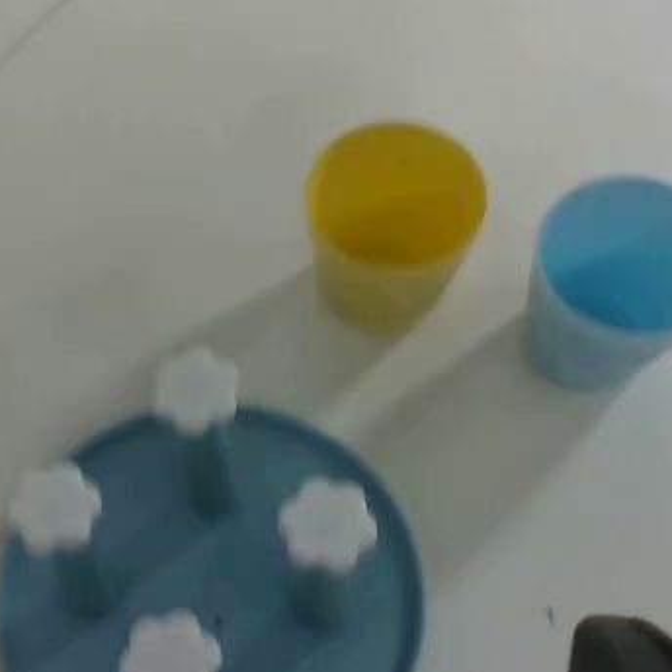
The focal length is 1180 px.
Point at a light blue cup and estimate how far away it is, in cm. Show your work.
Location: (630, 270)
Endpoints: (552, 209), (671, 345)
Size in pixels = √((671 − 552)² + (345 − 209)²) = 181 px
Actual size ≈ 7.7 cm
Distance = focal length × actual size / size in pixels = 1180 × 7.7 / 181 = 50.2 cm
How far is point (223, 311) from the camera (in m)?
0.595
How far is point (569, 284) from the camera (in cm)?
55.7
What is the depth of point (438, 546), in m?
0.535
